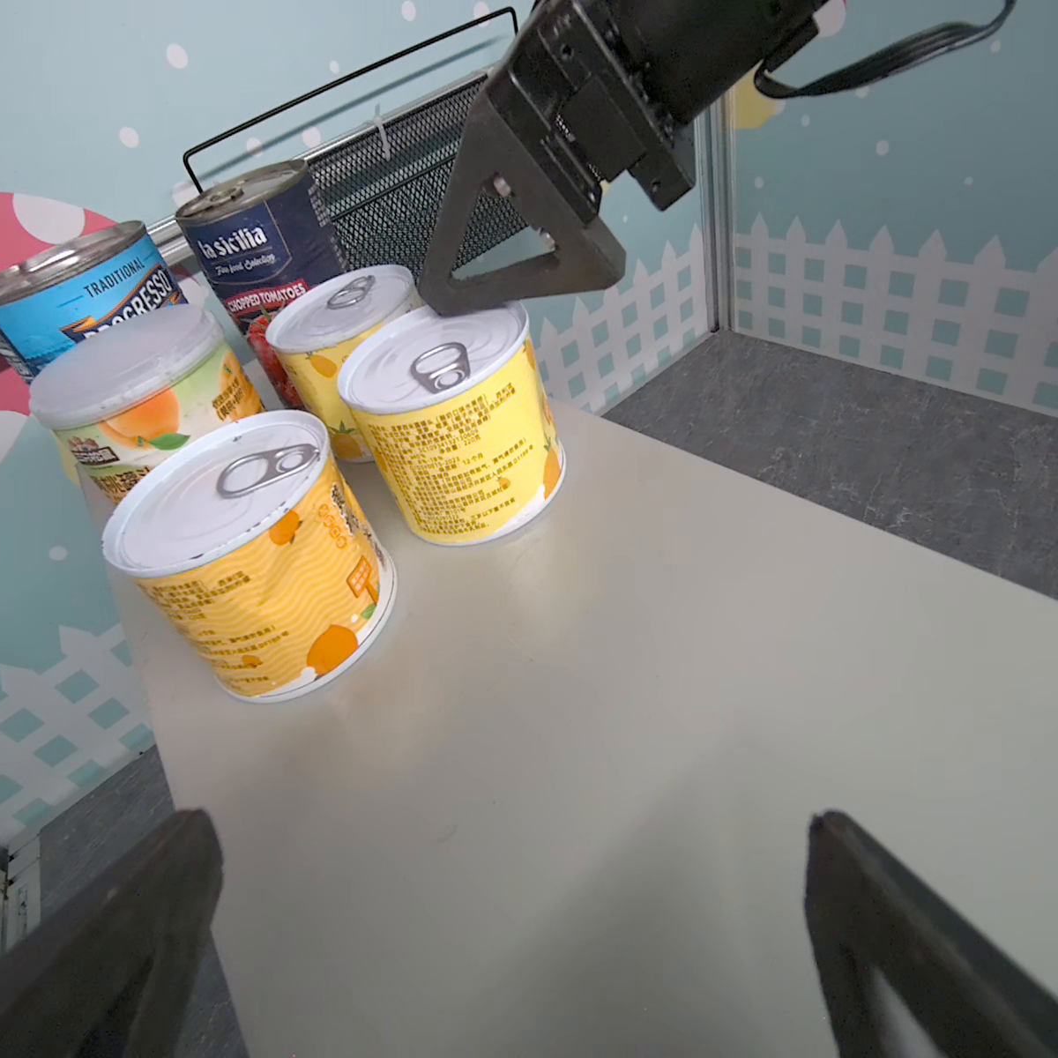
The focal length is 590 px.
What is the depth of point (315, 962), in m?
0.14
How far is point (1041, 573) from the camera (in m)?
0.53
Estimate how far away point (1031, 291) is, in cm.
65.3
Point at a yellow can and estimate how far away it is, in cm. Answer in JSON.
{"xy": [238, 534], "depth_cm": 16.8}
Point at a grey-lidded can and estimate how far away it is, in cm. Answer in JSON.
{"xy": [97, 280], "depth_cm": 26.0}
